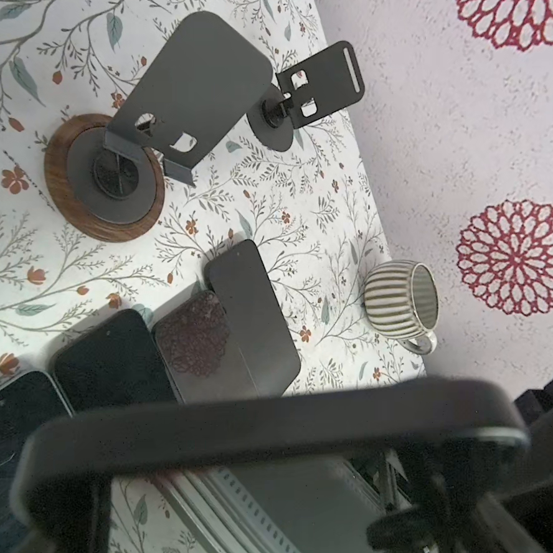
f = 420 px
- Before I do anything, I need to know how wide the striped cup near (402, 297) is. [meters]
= 0.108
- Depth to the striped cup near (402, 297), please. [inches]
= 20.9
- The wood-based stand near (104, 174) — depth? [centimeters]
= 31.0
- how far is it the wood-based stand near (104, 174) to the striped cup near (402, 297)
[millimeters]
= 376
